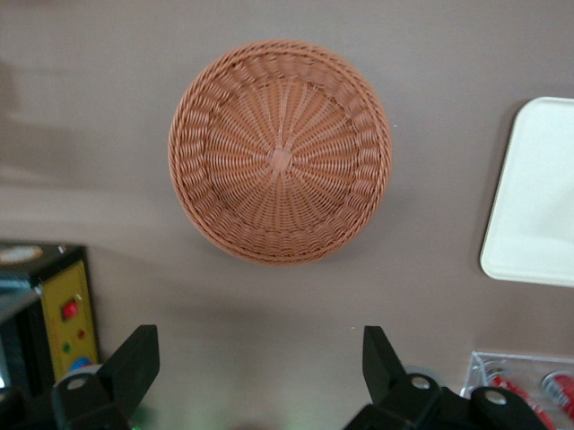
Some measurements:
How far away along the pointing direction is the basket seen at (x=279, y=151) from the gripper fingertips?

0.35 m

Do the fingers need to come up or go down in the wrist cam's view to aim at the basket seen at (x=279, y=151)?

up

